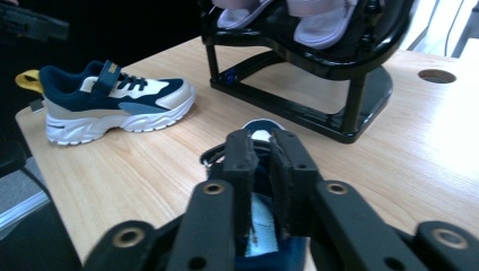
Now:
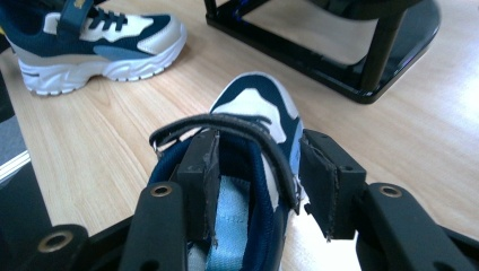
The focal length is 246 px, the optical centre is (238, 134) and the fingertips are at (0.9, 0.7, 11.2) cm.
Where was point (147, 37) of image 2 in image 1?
[164, 96]
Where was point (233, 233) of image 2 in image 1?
[265, 234]
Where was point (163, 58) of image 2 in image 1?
[176, 112]
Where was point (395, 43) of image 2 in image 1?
[364, 98]
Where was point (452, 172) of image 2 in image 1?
[423, 189]
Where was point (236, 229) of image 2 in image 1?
[267, 231]
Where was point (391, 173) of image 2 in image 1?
[378, 193]
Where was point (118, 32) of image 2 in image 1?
[140, 91]
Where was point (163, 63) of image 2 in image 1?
[175, 117]
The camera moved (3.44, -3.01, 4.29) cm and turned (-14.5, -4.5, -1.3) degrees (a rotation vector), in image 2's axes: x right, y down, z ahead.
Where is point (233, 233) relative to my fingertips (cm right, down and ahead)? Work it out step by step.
In image 1: (265, 234)
Lens distortion: small
Corrected for the turn = (265, 234) rotated by (14.5, 4.5, 1.3) degrees = (281, 168)
Shift in y = 168 - 233 = -65 px
Pixels from centre = 168 - 134 = 34 px
Depth = (focal length * move down - pixels from centre * move ahead) / shift = (246 * (-3.01) - 34 * 4.29) / (-65) = (-740.46 - 145.86) / (-65) = -886.32 / (-65) = 13.6 cm
Right of the camera = (x - centre x) * depth / focal length = (233 - 238) * 13.6 / 246 = -0.3 cm
Down from the camera = (y - centre y) * depth / focal length = (233 - 134) * 13.6 / 246 = 5.5 cm
From the fingertips = (right, down, depth) - fingertips = (-0.3, 5.5, 13.6) - (0.9, 0.7, 11.2) = (-1.2, 4.8, 2.4) cm
Between the fingers? no
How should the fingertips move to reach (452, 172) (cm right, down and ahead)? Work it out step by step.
In image 1: (423, 189)
Lens distortion: small
Corrected for the turn = (423, 189) rotated by (14.5, 4.5, 1.3) degrees = (449, 132)
Shift in y = 132 - 172 = -40 px
Pixels from centre = 132 - 134 = -2 px
Depth = (focal length * move down - pixels from centre * move ahead) / shift = (246 * (-3.01) - (-2) * 4.29) / (-40) = (-740.46 - (-8.58)) / (-40) = -731.88 / (-40) = 18.3 cm
Right of the camera: about 16.1 cm
Down from the camera: about 2.8 cm
From the fingertips = (right, down, depth) - fingertips = (16.1, 2.8, 18.3) - (0.9, 0.7, 11.2) = (15.2, 2.1, 7.1) cm
Between the fingers? no
